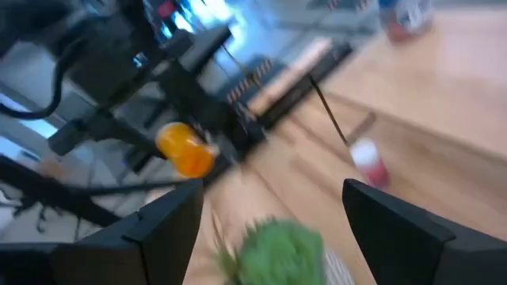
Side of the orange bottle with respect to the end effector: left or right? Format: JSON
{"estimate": "left"}
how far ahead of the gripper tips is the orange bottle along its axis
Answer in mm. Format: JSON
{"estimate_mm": 167}
